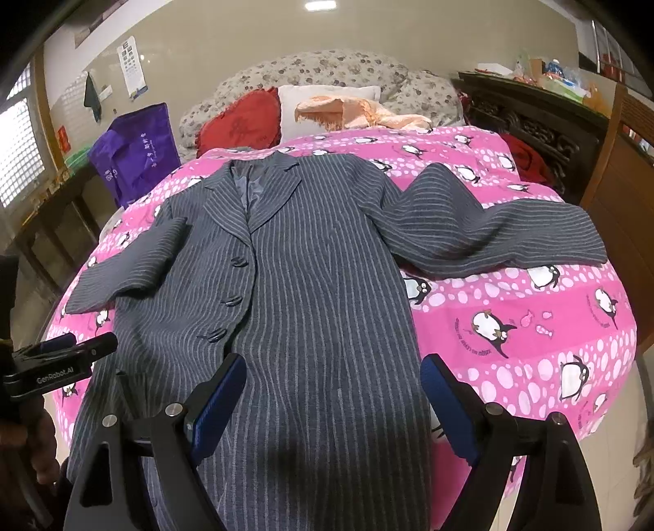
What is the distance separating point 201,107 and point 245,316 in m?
1.24

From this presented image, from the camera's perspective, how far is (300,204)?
1.283 ft

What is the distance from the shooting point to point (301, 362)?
21.5 centimetres

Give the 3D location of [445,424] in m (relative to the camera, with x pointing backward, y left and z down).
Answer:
(-0.081, -0.046, 0.054)

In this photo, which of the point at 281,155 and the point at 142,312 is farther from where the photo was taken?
the point at 281,155

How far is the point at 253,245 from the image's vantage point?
0.34 m

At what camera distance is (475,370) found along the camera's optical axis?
20.5 cm

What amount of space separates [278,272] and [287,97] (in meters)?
0.88

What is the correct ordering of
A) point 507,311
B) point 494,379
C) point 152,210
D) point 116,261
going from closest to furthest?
point 494,379
point 507,311
point 116,261
point 152,210

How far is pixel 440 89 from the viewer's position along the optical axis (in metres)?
0.75

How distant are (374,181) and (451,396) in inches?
13.94

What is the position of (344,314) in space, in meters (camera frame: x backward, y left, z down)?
(-0.254, -0.016, 0.027)

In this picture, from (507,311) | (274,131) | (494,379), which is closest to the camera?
(494,379)

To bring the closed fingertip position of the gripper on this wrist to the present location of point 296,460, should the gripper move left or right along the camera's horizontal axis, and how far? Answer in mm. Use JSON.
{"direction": "left", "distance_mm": 25}

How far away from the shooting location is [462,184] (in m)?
0.29

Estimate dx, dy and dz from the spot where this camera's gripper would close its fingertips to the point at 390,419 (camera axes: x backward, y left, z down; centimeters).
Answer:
(-4.3, -4.6, 6.6)

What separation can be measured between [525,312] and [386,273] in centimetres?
17.2

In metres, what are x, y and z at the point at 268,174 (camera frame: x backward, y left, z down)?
(-0.416, 0.110, -0.206)

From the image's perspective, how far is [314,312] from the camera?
26.1cm

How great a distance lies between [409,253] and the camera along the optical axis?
0.27 m

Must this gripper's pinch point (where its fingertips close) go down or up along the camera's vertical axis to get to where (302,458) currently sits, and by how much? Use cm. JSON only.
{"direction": "down", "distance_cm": 9.1}

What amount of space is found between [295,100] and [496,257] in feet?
2.97

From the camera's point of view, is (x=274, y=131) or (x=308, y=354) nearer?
(x=308, y=354)

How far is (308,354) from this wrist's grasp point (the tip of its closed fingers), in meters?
0.10

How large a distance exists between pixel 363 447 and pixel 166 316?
0.28 m

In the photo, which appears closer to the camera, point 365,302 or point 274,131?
point 365,302

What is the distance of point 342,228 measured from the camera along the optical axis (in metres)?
0.34
